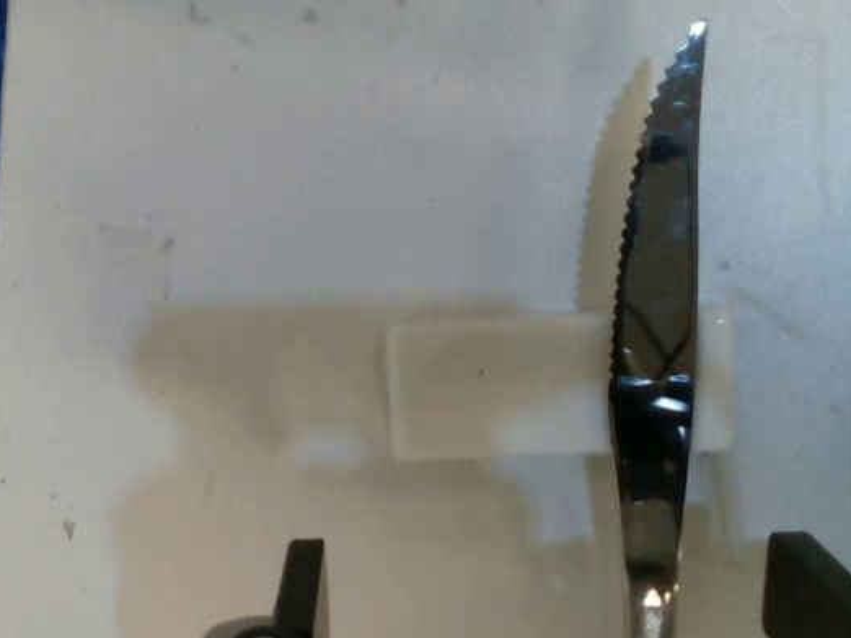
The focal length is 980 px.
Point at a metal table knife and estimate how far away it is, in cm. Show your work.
Pixel: (656, 309)
Edge pixels: (611, 367), (694, 371)
Size in the image = √((694 − 611)² + (371 − 367)²) = 83 px
True size ≈ 1.7 cm
Distance from the camera = focal length × true size ÷ size in the image = 980 × 1.7 ÷ 83 = 20.1 cm
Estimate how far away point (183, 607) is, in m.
0.248
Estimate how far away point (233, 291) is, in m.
0.236
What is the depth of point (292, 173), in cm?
23.0
